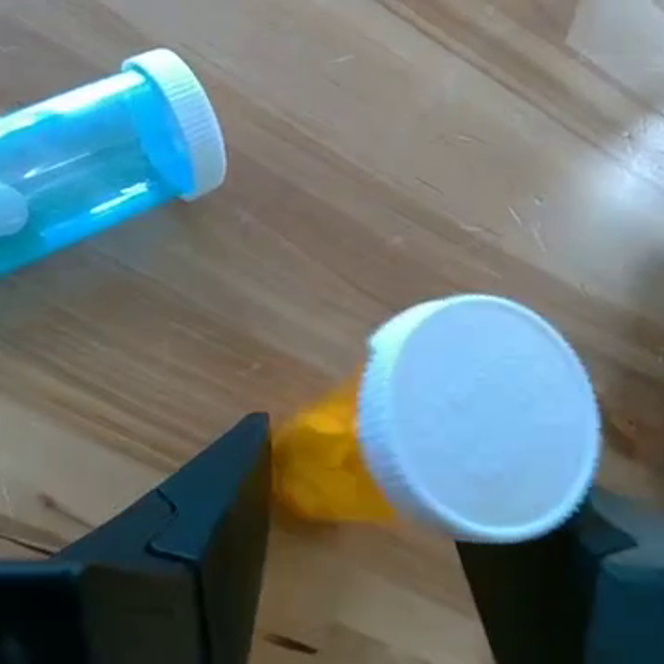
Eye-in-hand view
<question>To set a cup down as far from the white cap near (478, 417) as possible, which side of the image should it go on, right or left? Answer in JSON.</question>
<answer>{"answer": "left"}</answer>
<question>Would someone who claims the white cap near (478, 417) lies right of the image centre be mistaken? Answer in JSON.</question>
<answer>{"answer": "no"}</answer>
